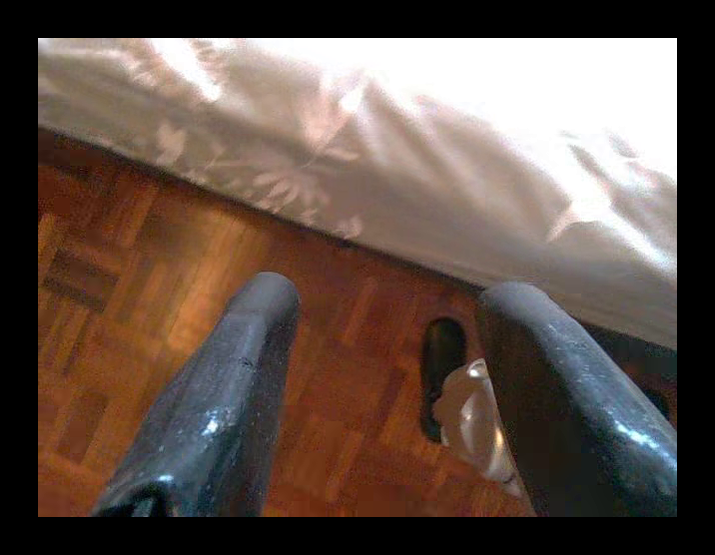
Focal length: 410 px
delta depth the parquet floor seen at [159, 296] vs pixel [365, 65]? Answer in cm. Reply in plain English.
45.8 cm, approximately.

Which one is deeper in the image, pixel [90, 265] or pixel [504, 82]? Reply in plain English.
Probably pixel [90, 265].

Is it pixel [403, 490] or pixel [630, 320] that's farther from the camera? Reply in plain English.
It's pixel [403, 490].

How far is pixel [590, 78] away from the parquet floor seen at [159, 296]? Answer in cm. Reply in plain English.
About 73.7 cm.

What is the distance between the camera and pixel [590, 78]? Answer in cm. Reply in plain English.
Approximately 27.1 cm.

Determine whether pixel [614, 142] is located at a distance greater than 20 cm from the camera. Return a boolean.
True

